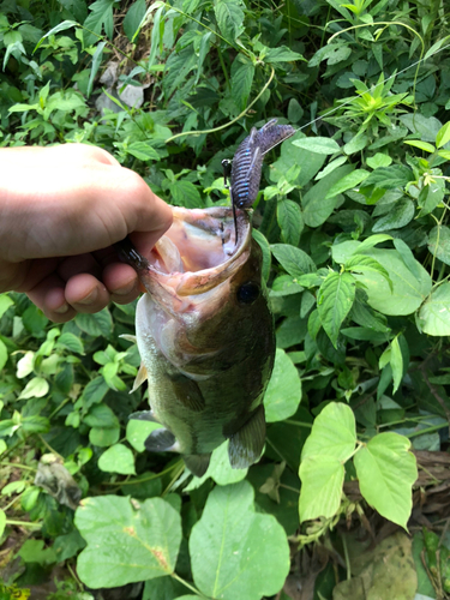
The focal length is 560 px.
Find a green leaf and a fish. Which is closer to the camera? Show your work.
Green leaf: at (126, 540), depth ~ 62.5 cm
Fish: at (205, 336), depth ~ 38.4 cm
Comparison: 38.4 < 62.5
Answer: fish
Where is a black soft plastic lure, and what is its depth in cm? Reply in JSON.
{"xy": [253, 161], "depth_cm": 33.0}
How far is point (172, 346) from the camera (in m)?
0.40
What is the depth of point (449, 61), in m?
0.59
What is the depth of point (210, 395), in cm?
41.5
